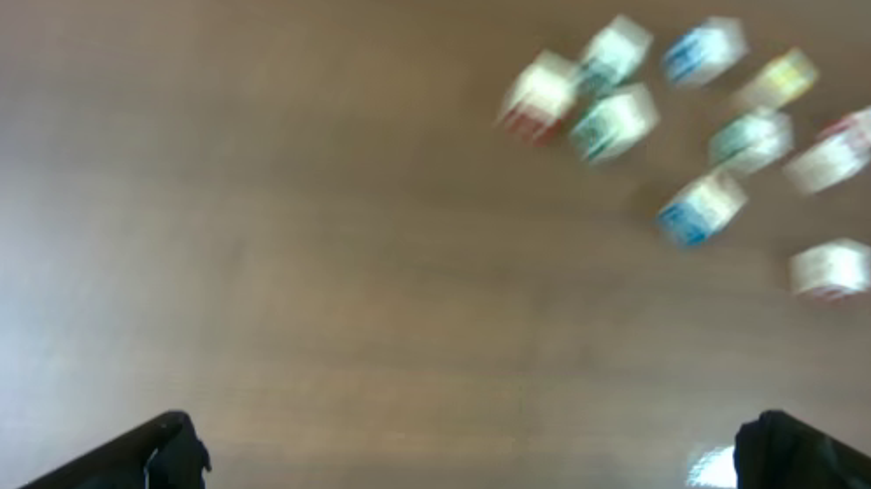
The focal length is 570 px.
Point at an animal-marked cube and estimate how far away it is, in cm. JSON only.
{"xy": [833, 267], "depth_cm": 38.8}
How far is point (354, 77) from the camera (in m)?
0.339
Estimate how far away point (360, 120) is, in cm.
33.2
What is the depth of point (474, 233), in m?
0.334
